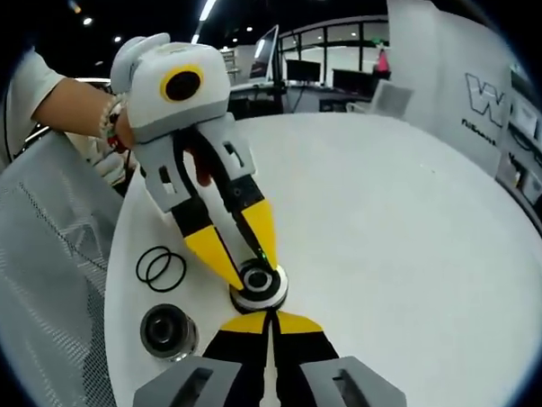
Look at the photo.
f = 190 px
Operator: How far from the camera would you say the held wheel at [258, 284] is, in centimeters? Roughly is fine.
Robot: It's about 12 cm away.
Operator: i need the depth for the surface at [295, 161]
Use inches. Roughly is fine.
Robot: I'd estimate 12 in.
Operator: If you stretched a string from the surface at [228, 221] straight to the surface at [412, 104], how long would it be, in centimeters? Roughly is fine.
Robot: About 199 cm, straight-line.
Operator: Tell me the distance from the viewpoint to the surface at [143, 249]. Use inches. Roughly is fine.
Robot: 7 in.
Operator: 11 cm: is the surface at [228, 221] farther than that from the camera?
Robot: yes
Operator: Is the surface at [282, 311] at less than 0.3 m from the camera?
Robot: yes
